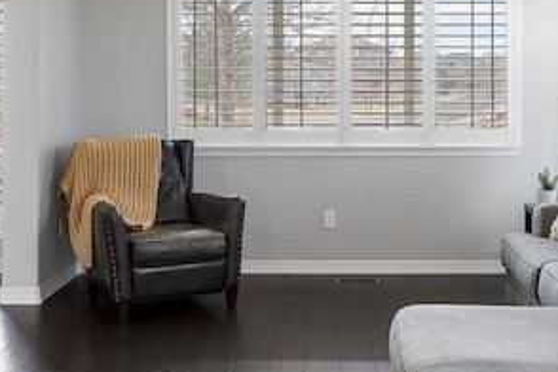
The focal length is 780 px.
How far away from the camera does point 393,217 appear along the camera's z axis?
5295mm

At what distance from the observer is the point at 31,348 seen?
390 centimetres

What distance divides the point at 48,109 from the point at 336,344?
224cm

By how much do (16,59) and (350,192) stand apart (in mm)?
2263

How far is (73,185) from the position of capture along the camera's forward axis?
4727mm

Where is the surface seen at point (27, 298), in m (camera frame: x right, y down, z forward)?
(-1.44, 0.64, 4.68)

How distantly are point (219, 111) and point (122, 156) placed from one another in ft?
2.74

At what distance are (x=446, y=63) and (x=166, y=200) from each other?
205 cm

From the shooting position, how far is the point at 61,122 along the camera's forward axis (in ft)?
16.4

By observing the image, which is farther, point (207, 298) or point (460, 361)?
point (207, 298)

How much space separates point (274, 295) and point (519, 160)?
1872 mm

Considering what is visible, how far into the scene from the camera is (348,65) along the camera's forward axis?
522cm

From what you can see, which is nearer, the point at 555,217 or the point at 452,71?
the point at 555,217

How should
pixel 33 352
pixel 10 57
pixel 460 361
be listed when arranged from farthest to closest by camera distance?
pixel 10 57
pixel 33 352
pixel 460 361

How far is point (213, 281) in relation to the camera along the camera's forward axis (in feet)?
14.7

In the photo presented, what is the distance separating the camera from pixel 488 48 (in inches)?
202

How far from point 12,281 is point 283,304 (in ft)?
5.16

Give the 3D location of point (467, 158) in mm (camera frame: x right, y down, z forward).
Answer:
(1271, -185, 5200)

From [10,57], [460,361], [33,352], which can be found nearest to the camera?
[460,361]

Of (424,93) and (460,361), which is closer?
(460,361)

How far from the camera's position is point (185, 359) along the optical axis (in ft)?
12.0

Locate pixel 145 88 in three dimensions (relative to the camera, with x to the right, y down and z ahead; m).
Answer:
(-0.90, -0.67, 5.33)

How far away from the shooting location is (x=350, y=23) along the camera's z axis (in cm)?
519
